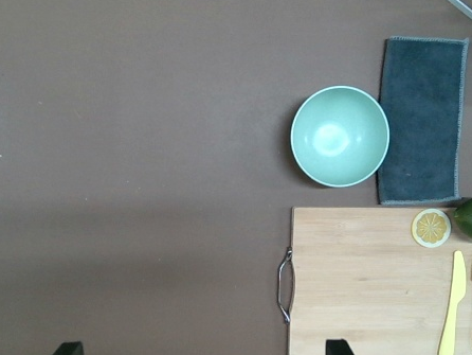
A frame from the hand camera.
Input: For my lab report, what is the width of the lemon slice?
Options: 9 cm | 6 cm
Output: 6 cm
